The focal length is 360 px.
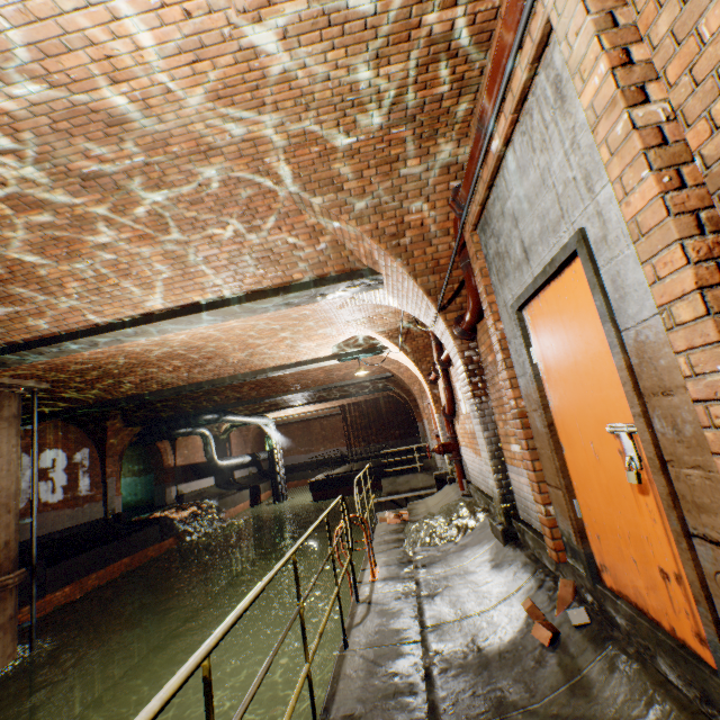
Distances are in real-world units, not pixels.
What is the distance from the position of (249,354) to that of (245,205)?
602cm

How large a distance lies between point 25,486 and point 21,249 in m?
12.7

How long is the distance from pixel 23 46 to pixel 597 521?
187 inches

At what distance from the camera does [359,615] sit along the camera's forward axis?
4.25m

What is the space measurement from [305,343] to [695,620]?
27.9 feet

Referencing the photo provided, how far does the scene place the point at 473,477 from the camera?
7289 mm

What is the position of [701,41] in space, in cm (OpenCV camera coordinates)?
(117, -109, 123)

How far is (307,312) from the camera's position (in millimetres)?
7539

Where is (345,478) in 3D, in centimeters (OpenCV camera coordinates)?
(-85, 720, 2183)

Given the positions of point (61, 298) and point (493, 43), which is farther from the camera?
point (61, 298)

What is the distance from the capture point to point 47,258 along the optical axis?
4.28m

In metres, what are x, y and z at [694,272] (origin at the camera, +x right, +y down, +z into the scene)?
(1.18, -0.31, 1.27)

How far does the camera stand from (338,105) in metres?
3.05

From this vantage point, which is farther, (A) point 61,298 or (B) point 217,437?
(B) point 217,437

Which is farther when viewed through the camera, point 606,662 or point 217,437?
point 217,437

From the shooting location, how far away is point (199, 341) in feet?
26.9

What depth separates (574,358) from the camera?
7.73 feet

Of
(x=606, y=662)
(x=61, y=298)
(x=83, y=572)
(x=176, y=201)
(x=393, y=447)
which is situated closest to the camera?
(x=606, y=662)

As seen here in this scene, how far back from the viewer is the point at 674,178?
52.7 inches

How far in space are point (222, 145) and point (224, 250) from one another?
1.56m

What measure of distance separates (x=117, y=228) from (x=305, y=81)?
2.69 meters

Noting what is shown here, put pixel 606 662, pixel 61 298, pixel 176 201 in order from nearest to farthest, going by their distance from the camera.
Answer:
pixel 606 662 < pixel 176 201 < pixel 61 298

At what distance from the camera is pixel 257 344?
9094 mm
